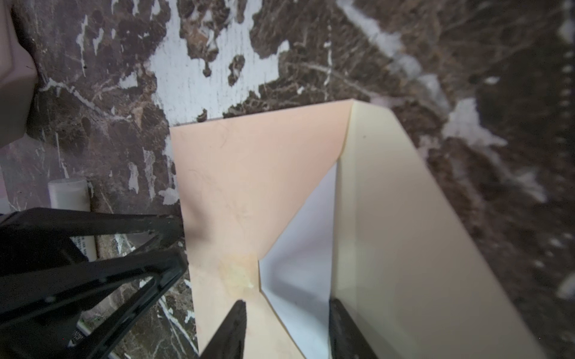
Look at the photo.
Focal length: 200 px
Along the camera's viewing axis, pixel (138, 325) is one hundred ninety-six millimetres out.
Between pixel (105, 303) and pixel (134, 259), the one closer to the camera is pixel (134, 259).
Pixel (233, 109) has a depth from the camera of one hundred eight millimetres.
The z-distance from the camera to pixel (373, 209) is eighty-two millimetres.
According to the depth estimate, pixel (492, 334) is seventy-one millimetres from the camera.
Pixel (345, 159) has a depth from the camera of eighty-four millimetres.
